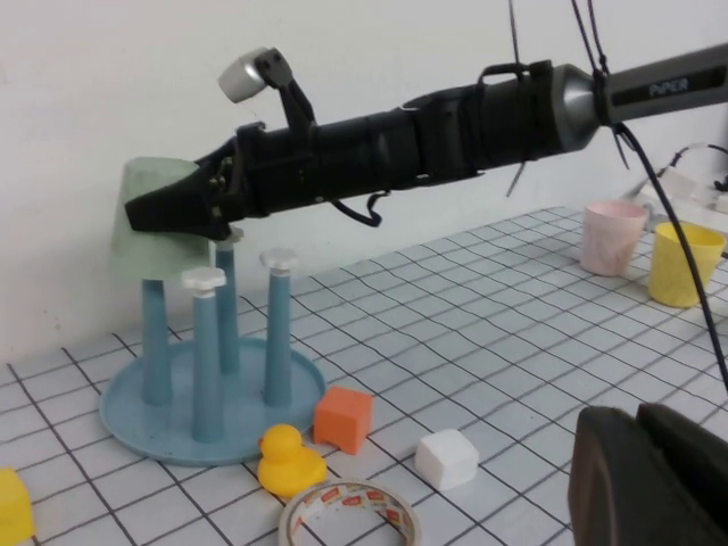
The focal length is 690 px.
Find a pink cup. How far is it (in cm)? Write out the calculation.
Pixel: (612, 237)
Opposite edges: (584, 227), (636, 245)
Size in the image = √((636 − 584)² + (245 − 227)²) = 55 px
Actual size ≈ 7.4 cm
Distance = focal length × actual size ÷ size in the image = 690 × 7.4 ÷ 55 = 92.8 cm
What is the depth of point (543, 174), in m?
1.204
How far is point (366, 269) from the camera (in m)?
0.946
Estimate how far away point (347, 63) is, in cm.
80.7
